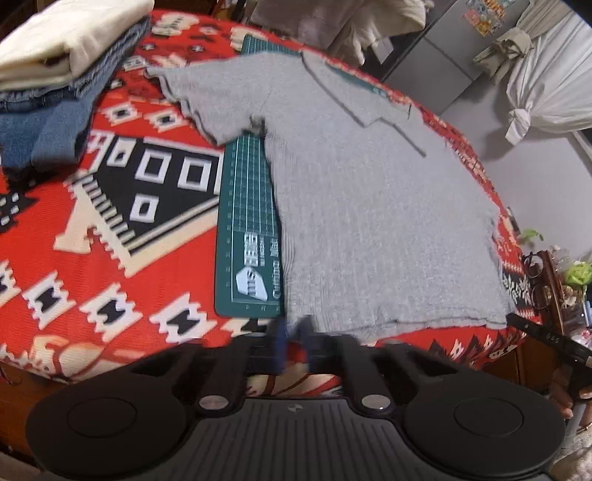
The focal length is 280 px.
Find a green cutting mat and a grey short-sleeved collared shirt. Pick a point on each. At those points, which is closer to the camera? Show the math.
Green cutting mat: at (248, 229), depth ≈ 18.9 cm
Grey short-sleeved collared shirt: at (369, 207), depth ≈ 25.7 cm
Comparison: 18.9 < 25.7
Closer: green cutting mat
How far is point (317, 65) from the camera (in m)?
0.353
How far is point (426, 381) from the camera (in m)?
0.066
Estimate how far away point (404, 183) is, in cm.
31.1
